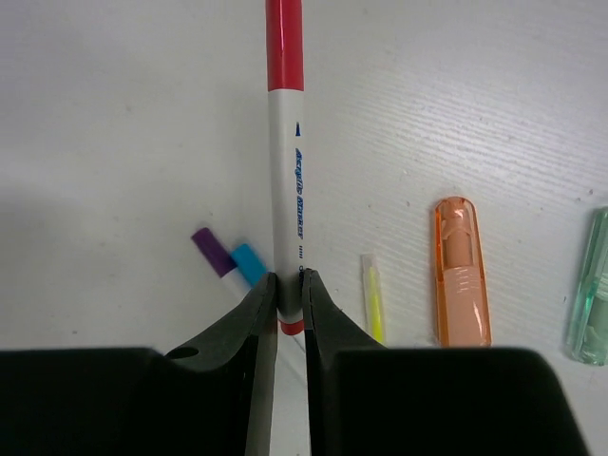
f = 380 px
The red-capped white marker at (288, 190) is it farther from camera than the green stick at (594, 285)? (Y/N)
N.
does the surface at (42, 325) sit further than 0.4 metres away from the lens
(Y/N)
N.
What is the depth value of the orange stick at (463, 271)?
Maybe 0.197 metres.
Compute the depth of the surface at (123, 85) in camera coordinates.
About 0.222 metres.
between the surface at (207, 319) and the surface at (300, 51) which is further from camera
the surface at (207, 319)
How far is the surface at (464, 116) from me, looking through this camera?
I'd say 0.201 metres.
Give an estimate of the distance between the orange stick at (463, 271) and the red-capped white marker at (288, 190).
I get 0.115 metres.
